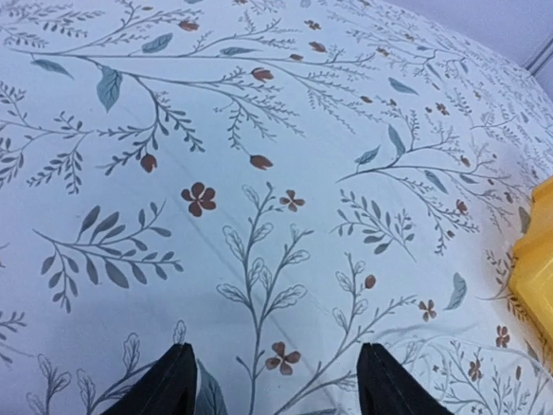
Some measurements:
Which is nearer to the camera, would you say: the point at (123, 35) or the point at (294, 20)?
The point at (123, 35)

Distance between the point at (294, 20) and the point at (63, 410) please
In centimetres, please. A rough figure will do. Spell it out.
Thirty-one centimetres

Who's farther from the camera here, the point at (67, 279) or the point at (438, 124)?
The point at (438, 124)

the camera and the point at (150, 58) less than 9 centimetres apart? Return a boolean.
False

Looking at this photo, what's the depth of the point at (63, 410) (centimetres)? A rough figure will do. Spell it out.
Nine centimetres

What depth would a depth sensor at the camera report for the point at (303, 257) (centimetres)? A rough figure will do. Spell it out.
Fifteen centimetres

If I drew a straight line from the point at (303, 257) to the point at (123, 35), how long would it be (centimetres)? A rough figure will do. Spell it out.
Nineteen centimetres

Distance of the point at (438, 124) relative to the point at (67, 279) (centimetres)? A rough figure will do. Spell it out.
Twenty-eight centimetres

